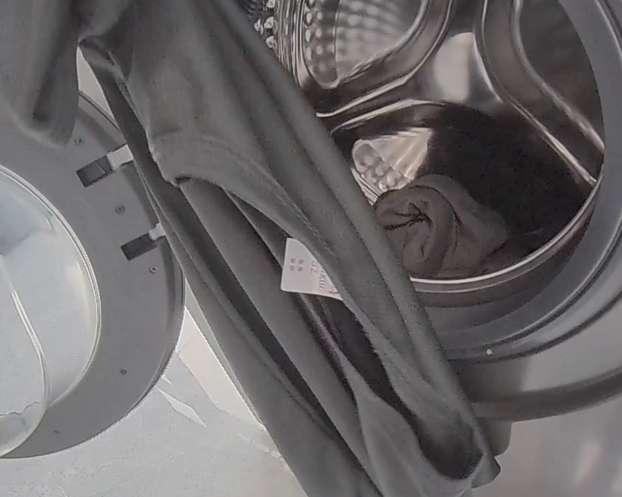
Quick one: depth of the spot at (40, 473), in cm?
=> roughly 65 centimetres
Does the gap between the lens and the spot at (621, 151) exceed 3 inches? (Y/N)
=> Y
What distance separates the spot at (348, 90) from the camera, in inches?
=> roughly 21 inches
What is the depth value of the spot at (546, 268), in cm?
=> roughly 25 centimetres
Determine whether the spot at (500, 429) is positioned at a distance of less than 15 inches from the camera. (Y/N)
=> Y
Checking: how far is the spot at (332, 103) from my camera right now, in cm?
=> roughly 55 centimetres
